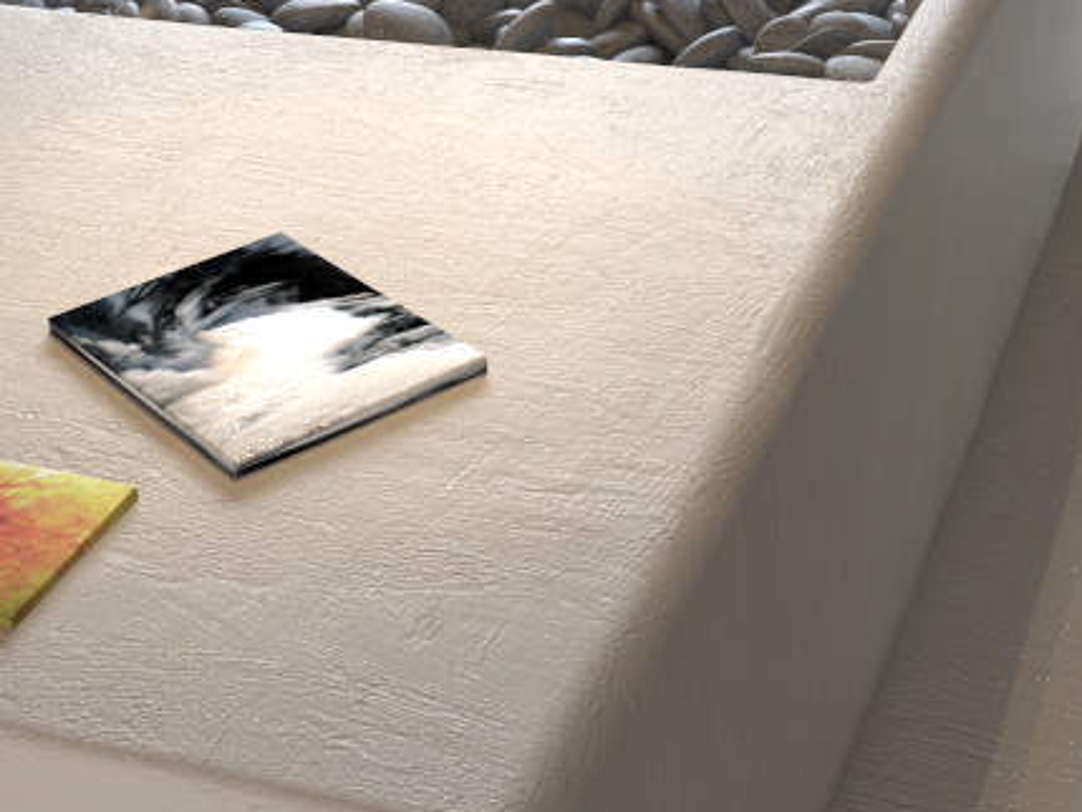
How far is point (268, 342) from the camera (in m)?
2.031
